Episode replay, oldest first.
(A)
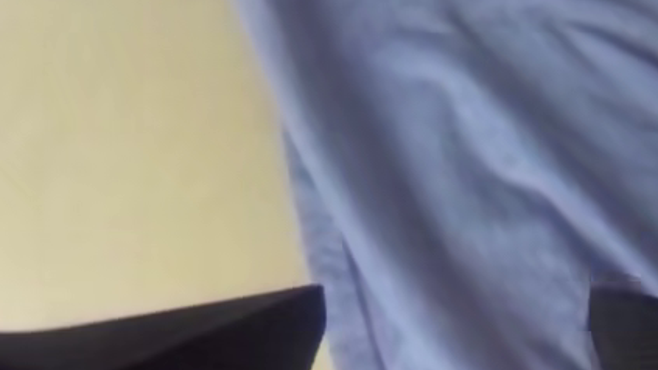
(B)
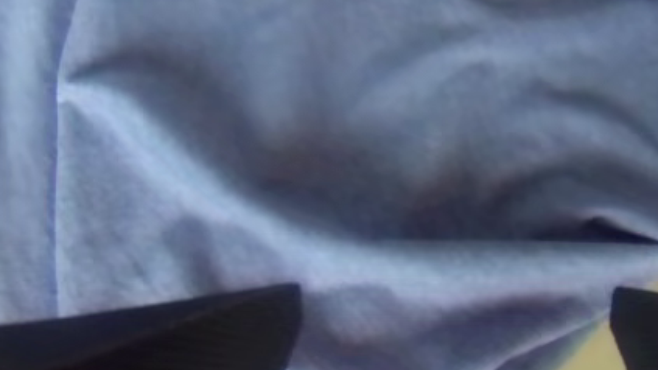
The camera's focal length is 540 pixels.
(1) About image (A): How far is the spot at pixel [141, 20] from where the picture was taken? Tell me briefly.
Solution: I'd estimate 31.4 cm.
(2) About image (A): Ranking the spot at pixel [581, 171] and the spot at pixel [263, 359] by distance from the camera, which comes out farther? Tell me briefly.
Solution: The spot at pixel [581, 171] is deeper.
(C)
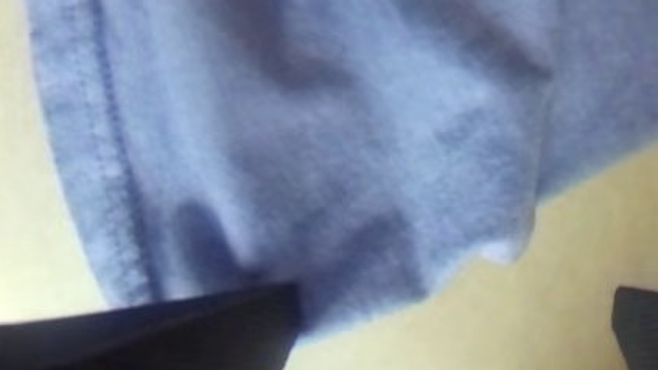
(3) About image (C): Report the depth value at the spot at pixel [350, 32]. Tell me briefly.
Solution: 12.6 cm, roughly.
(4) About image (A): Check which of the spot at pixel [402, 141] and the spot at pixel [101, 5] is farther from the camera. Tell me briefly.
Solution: The farther one is the spot at pixel [101, 5].
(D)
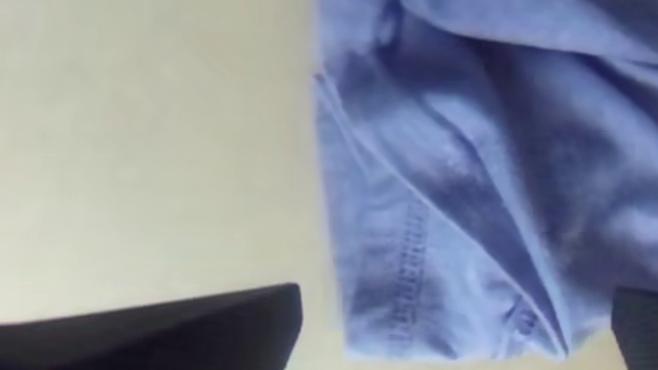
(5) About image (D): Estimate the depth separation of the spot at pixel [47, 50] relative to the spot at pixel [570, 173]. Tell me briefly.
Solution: Approximately 4.5 cm.
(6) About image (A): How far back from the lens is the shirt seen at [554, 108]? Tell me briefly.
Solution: It's roughly 27.6 cm from the lens.
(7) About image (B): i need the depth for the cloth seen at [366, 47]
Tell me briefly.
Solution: Close to 19.7 cm.
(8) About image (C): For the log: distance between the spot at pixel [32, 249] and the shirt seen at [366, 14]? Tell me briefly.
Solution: The distance is about 11.2 cm.
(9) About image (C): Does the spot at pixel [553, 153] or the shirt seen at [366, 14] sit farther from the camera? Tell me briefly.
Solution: That would be the spot at pixel [553, 153].
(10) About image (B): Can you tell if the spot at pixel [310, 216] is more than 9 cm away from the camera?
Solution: yes
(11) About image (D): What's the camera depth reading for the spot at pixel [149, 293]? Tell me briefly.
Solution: 19.5 cm.
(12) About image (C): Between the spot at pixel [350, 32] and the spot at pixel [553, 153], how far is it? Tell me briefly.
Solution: I get 6.9 cm.
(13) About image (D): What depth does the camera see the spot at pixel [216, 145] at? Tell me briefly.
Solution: Roughly 19.3 cm.
